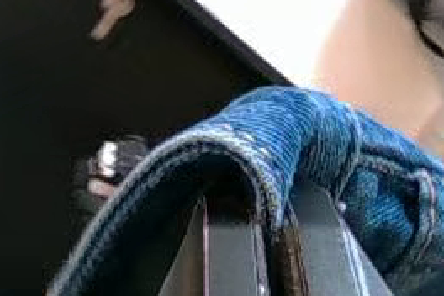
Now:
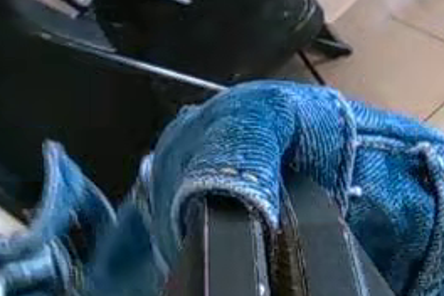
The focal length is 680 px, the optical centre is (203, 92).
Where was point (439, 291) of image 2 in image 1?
out of view
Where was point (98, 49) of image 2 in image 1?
hidden
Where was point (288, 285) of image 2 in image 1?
on the gripper
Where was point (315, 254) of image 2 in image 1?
on the gripper
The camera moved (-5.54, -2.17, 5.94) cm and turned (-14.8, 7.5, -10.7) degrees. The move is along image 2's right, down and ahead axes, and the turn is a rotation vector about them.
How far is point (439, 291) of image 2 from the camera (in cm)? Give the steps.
Same point in image 1: out of view, so can't triangulate
Depth by eye ≈ 12.3 cm
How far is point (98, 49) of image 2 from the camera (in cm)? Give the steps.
Same point in image 1: hidden, so can't triangulate
Depth by eye ≈ 103.3 cm
